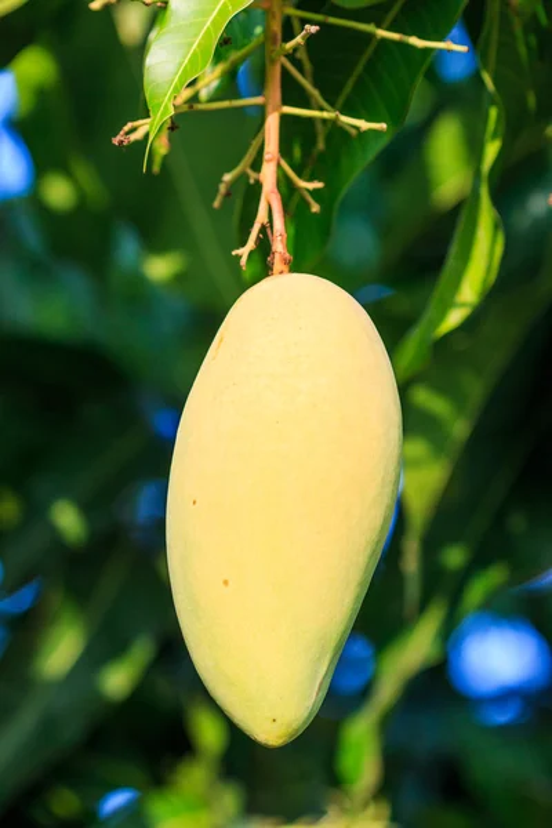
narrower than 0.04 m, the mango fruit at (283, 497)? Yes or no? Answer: No
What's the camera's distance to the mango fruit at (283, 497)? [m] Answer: 0.54 m
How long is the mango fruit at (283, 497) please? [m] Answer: 0.14 m
